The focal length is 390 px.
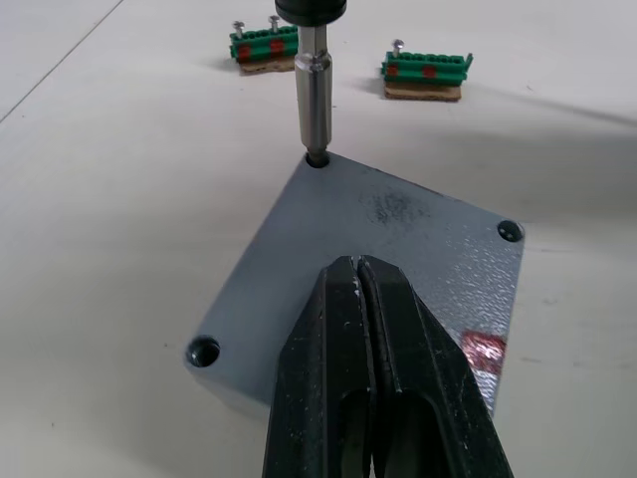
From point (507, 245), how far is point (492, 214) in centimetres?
1.0

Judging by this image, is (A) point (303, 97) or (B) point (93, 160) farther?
(B) point (93, 160)

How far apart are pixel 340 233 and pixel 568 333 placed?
10.8 cm

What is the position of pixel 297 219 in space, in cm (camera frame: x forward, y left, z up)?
(10.8, 0.6, 0.5)

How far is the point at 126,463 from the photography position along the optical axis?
0.384 ft

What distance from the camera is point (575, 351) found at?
0.15 metres

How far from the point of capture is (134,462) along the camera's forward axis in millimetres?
117

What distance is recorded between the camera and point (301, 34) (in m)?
0.09

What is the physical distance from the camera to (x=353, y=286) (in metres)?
0.09

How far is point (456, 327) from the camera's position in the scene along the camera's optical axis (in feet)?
0.32

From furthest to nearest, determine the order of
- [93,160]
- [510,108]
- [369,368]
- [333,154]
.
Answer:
[510,108], [93,160], [333,154], [369,368]

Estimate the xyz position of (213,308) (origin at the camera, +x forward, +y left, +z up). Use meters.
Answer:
(0.095, 0.026, -0.017)

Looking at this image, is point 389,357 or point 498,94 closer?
point 389,357

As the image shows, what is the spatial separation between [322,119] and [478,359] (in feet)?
0.24

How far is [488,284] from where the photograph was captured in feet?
0.34

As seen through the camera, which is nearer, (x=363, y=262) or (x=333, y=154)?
(x=363, y=262)

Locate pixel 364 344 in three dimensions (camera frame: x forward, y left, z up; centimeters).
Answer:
(6.5, -0.8, -1.8)

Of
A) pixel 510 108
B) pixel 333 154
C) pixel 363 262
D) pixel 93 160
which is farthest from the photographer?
pixel 510 108

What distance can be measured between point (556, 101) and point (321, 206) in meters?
0.19

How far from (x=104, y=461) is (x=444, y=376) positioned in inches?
4.40

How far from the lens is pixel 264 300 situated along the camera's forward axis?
0.315ft

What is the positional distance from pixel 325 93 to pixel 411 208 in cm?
4.1

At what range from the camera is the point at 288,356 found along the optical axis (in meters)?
0.07
